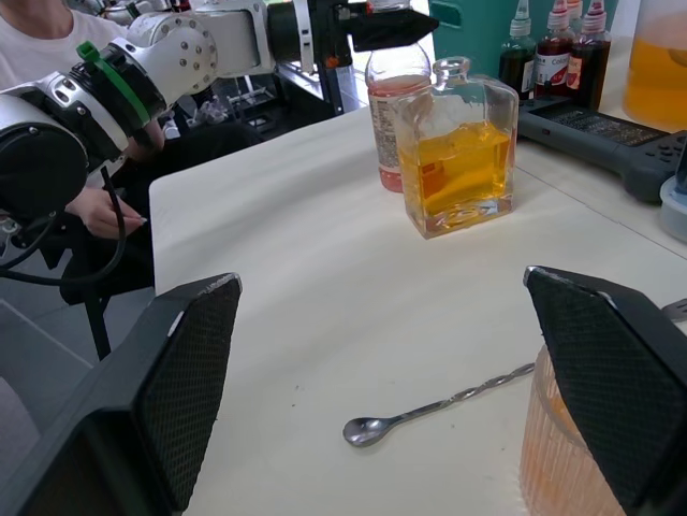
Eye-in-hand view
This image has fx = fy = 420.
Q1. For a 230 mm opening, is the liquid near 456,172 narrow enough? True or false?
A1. True.

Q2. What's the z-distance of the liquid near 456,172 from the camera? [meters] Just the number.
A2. 0.355

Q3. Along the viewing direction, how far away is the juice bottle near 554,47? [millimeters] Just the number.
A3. 469

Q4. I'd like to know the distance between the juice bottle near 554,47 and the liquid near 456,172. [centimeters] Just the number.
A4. 24.5

